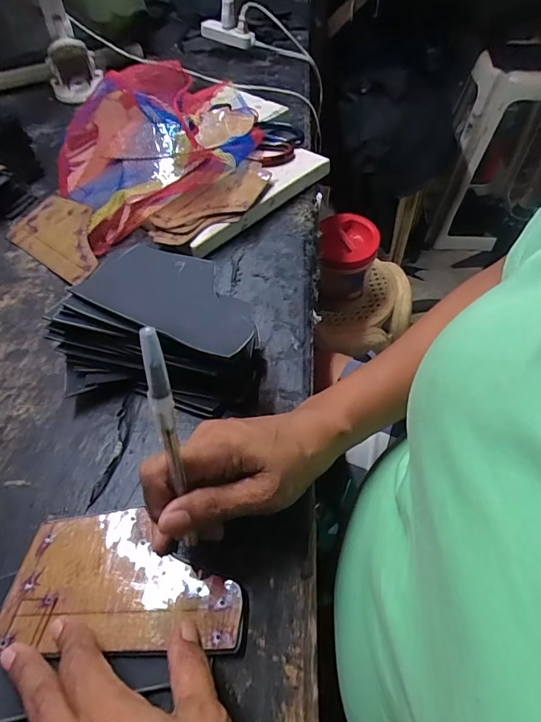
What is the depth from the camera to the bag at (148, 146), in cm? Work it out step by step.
Edges: (61, 194), (227, 85)
Actual span across the view ~ 24.2 cm
Apparent span = sqrt((227 - 61)**2 + (194 - 85)**2) = 199 px
Focal length ~ 420 px
Depth = focal length * actual span / apparent span = 420 * 24.2 / 199 = 51.1 cm
